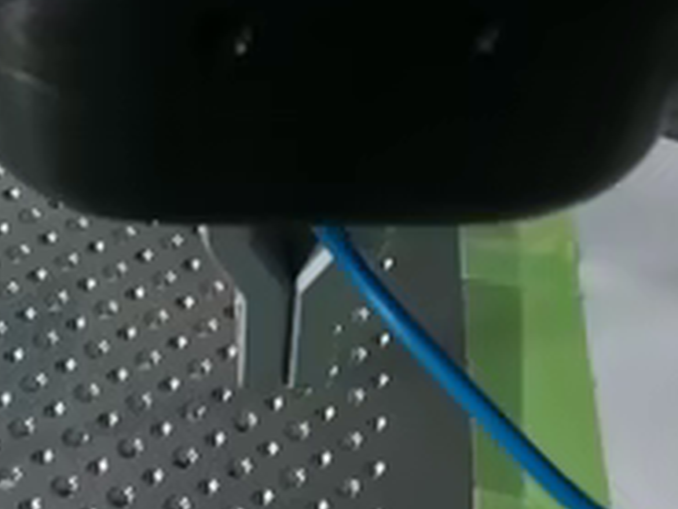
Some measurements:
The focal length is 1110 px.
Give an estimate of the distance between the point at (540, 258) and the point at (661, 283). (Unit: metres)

0.053

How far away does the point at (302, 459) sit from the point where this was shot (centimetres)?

40.6

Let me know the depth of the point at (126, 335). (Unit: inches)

16.7

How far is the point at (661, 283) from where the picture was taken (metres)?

0.498

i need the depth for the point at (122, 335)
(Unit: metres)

0.423

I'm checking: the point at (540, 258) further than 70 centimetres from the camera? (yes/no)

no

